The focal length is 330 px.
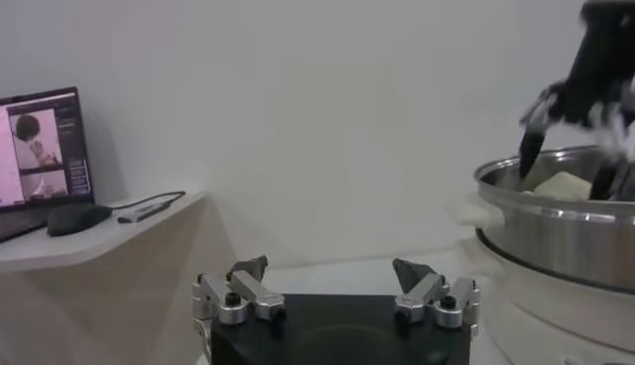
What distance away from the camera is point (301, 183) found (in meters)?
0.706

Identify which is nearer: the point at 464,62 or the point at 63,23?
the point at 464,62

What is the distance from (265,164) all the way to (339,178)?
163 millimetres

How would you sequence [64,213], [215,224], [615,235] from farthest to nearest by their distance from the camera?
1. [215,224]
2. [64,213]
3. [615,235]

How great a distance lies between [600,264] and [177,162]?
2.390 feet

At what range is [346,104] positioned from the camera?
26.13 inches

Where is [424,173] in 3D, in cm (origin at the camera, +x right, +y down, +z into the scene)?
(21.6, -2.2, 67.1)

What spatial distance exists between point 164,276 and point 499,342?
71.6 centimetres

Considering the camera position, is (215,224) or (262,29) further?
(215,224)

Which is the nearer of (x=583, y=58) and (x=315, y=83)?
(x=583, y=58)

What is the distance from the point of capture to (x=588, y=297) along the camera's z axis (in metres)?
0.272

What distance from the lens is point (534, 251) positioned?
0.303 meters

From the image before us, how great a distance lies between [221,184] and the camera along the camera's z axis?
72.7 cm

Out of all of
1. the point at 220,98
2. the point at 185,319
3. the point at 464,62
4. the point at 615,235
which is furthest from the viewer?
the point at 185,319

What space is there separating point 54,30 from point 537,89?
3.324 ft

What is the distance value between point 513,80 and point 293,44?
0.432 meters

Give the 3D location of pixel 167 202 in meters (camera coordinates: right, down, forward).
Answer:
(-0.275, 0.034, 0.589)

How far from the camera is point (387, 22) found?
627 millimetres

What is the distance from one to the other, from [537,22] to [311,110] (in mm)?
449

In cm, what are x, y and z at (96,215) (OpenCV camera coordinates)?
(-37.0, 5.3, 53.8)

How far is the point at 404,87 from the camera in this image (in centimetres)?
64.4

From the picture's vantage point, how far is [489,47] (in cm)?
61.1

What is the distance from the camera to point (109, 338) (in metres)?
0.844
